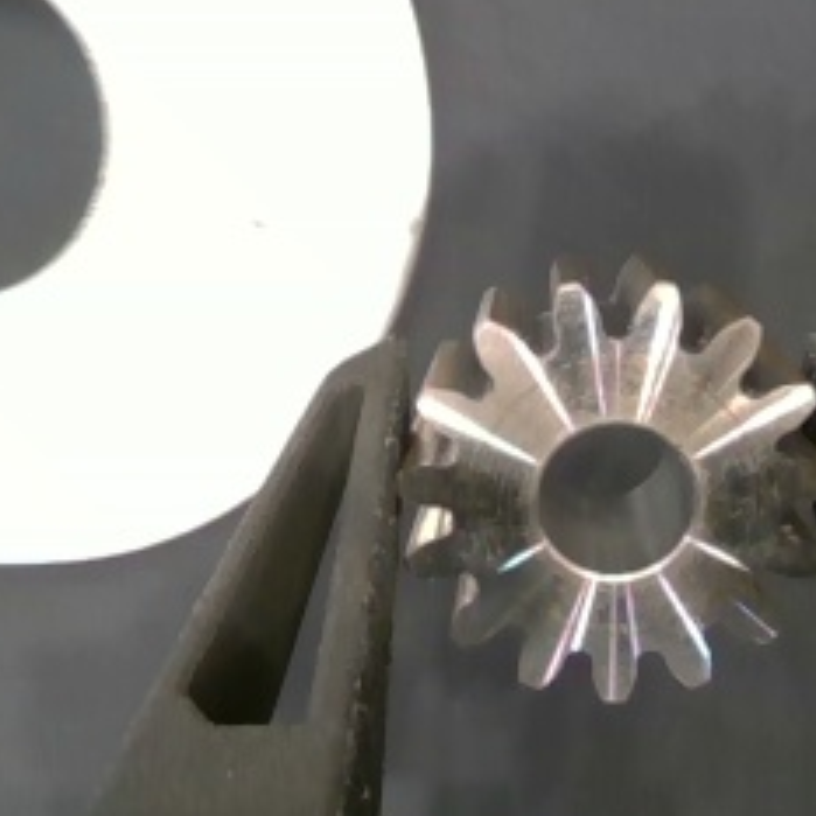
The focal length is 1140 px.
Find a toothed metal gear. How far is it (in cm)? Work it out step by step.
Position in the image: (593, 509)
Edges: (606, 300), (627, 696)
Size in the image = √((627 - 606)² + (696 - 300)²) = 397 px
True size ≈ 3.9 cm
Distance from the camera = focal length × true size / size in the image = 1140 × 3.9 / 397 = 11.2 cm
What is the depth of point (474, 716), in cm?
19.1
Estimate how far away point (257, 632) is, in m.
0.087
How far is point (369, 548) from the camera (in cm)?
8.9
